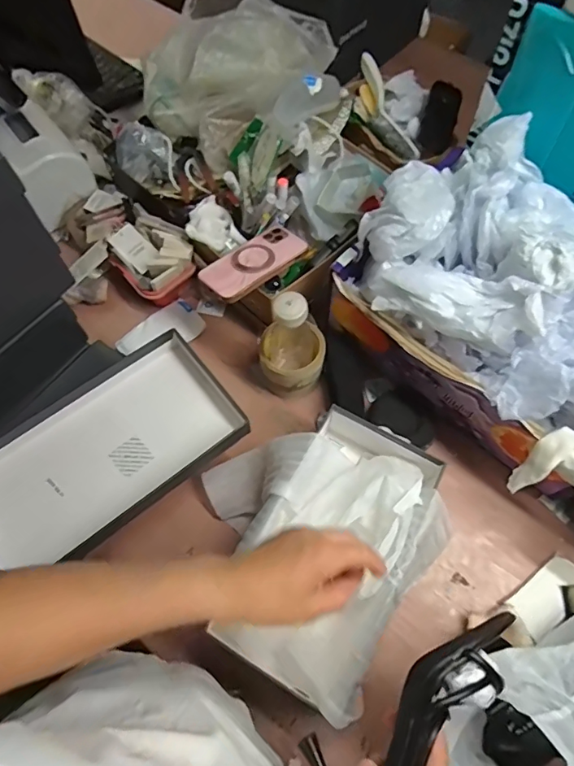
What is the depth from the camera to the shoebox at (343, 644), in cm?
57.1
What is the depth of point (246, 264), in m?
0.653
